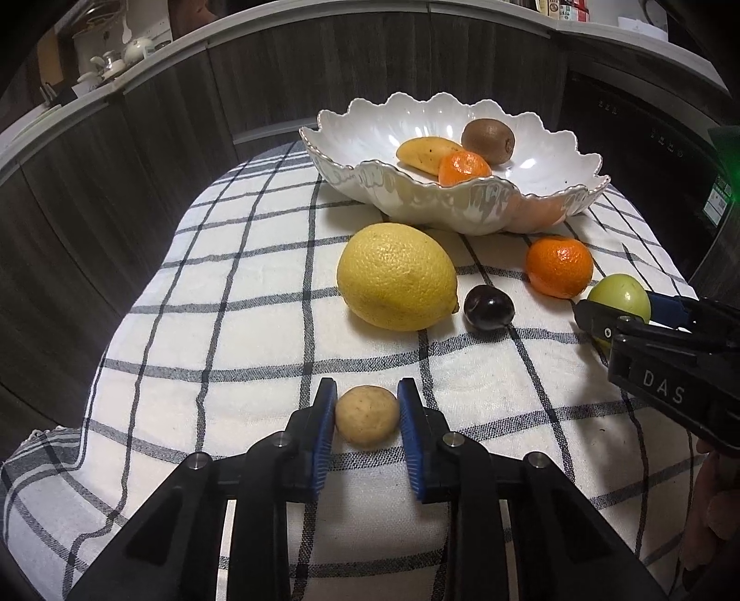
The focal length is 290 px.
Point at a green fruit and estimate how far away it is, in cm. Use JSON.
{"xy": [605, 293], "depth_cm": 12.5}
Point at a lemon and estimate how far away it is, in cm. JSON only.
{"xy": [397, 278], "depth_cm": 12.4}
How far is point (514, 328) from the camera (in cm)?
15.4
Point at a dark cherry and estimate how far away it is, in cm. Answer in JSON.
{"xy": [489, 307], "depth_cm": 13.9}
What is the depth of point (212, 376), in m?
0.147
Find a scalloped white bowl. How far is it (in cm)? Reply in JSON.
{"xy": [548, 182], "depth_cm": 23.2}
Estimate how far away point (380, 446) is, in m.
0.119
